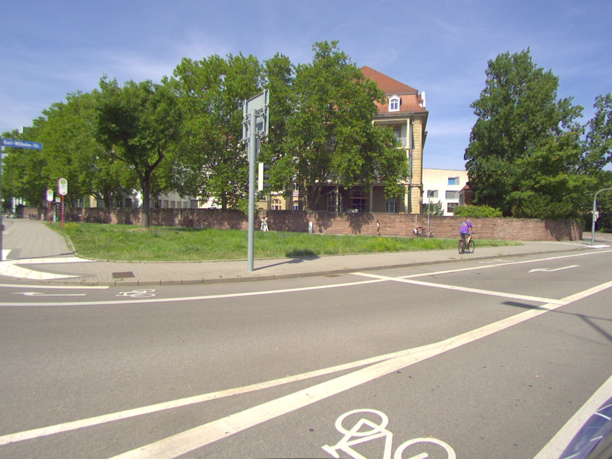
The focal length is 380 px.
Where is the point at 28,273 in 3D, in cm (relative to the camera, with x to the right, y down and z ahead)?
(-714, 109, 967)

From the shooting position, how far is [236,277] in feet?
33.2

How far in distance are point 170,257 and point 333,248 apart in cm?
742

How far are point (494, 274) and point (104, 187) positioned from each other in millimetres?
57516

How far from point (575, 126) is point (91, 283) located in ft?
159

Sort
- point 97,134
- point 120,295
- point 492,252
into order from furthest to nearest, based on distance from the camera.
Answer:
point 97,134, point 492,252, point 120,295

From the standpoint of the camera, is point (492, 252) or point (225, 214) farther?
point (225, 214)

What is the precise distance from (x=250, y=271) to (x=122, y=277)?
11.1ft

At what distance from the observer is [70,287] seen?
334 inches

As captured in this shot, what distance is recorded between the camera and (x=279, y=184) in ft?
121

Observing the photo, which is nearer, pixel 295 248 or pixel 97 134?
pixel 295 248

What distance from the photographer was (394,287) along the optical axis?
30.9ft

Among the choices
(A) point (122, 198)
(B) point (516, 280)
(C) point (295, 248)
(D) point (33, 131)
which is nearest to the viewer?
(B) point (516, 280)

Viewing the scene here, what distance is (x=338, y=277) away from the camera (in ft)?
36.1

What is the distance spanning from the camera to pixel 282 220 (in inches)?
1641

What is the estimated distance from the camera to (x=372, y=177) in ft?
140

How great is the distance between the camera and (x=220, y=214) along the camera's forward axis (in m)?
44.4

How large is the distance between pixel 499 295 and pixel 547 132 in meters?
47.0

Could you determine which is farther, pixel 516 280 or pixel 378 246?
pixel 378 246

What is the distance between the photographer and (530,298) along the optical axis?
820cm

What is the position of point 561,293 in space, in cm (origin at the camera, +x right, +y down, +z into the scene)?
(581, 142, 874)

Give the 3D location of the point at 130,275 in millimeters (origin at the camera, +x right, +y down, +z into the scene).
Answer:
(-4508, 1151, 9701)

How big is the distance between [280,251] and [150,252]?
5078 millimetres
